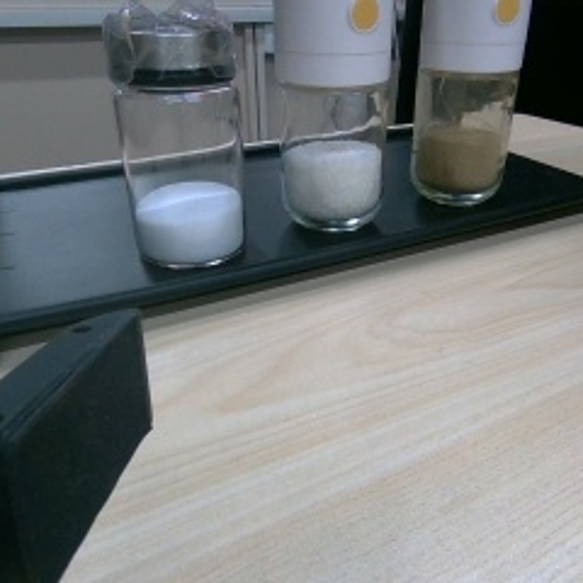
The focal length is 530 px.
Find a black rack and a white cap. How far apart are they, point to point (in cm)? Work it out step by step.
Black rack: pixel (61, 273), depth ~ 25.9 cm
White cap: pixel (472, 30), depth ~ 27.9 cm
Gap in the image plane ~ 24.5 cm
Depth gap = 27.9 - 25.9 = 2.0 cm
Distance = sqrt(gap in the image plane**2 + depth gap**2) = sqrt(24.5**2 + 2.0**2) = 24.6 cm
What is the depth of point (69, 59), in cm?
138.7
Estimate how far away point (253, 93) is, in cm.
165.4
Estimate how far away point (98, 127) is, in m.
1.50
